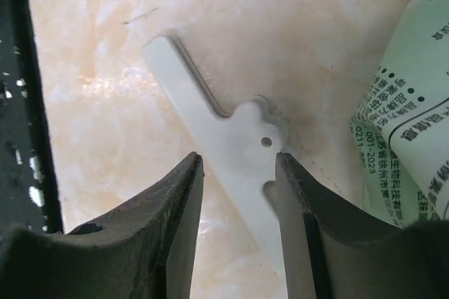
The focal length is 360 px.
In the pointing direction, the distance still to close between the jaws and the flat white plastic clip located at (230, 134) is 3.1 cm.
Measured sideways from the fingers, the position of the flat white plastic clip located at (230, 134) is 0.6 cm to the left.
